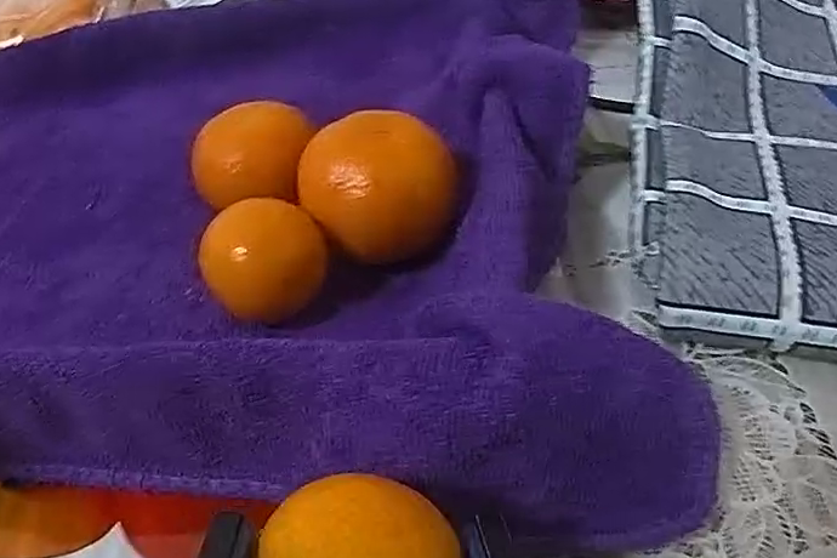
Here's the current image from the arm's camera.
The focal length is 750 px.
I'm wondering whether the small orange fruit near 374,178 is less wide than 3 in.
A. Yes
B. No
A
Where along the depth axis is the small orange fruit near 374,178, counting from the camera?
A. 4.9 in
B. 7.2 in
B
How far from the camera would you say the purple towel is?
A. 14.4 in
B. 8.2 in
B
